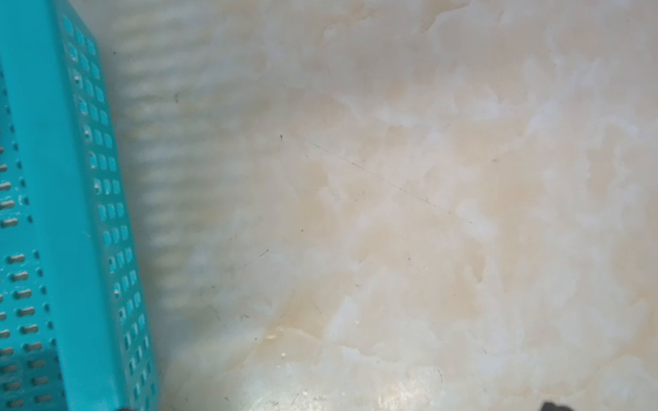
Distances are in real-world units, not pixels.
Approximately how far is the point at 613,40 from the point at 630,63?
15mm

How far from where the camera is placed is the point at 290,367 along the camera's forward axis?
230mm

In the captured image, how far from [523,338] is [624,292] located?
60 millimetres

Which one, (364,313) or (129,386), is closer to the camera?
(129,386)

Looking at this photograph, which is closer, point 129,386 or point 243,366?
point 129,386

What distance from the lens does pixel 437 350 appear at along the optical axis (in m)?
0.228

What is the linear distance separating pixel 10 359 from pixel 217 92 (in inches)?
6.79

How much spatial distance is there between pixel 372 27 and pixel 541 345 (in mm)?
185

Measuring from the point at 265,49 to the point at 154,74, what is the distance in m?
0.060

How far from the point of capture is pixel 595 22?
0.209m

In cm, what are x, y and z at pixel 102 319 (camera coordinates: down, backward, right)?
(3.0, -12.2, -6.4)

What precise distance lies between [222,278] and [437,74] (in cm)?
15.4

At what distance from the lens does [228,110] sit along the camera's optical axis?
0.714 feet

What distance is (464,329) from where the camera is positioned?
22.6 cm

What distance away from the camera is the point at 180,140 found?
22.0 centimetres

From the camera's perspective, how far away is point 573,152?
0.709ft

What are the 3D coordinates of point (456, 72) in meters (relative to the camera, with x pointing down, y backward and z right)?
(-0.066, -0.213, 0.069)

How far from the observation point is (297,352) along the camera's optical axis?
0.229m

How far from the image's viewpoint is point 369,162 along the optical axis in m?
0.219

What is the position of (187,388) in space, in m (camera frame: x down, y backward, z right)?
(0.092, -0.233, -0.076)
